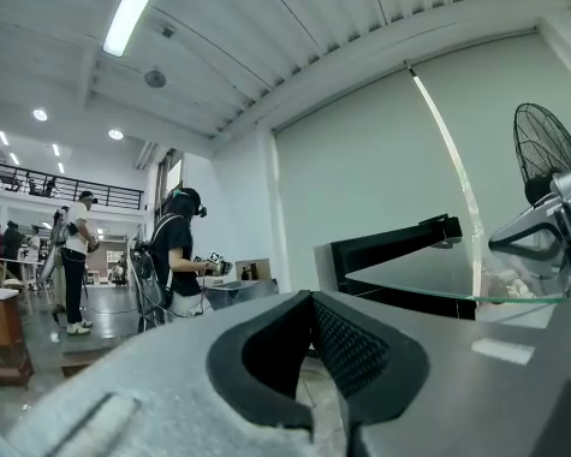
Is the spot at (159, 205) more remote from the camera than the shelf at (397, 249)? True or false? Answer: True.
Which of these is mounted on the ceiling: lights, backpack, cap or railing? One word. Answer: Lights
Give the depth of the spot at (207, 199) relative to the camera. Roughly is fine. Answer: About 2.7 meters.
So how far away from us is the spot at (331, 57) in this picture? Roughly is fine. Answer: About 1.3 meters.
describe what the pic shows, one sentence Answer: A wide-angle view past a gripper's dark jaws shows a large white-walled indoor space with people wearing backpacks and holding devices, a black fan on the right and a railed upper level in the back.
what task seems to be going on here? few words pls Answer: people operating handheld devices
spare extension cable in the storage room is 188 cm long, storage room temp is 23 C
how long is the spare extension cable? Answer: The spare extension cable is 188 cm long.
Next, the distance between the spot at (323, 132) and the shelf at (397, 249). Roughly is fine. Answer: About 1.6 meters.
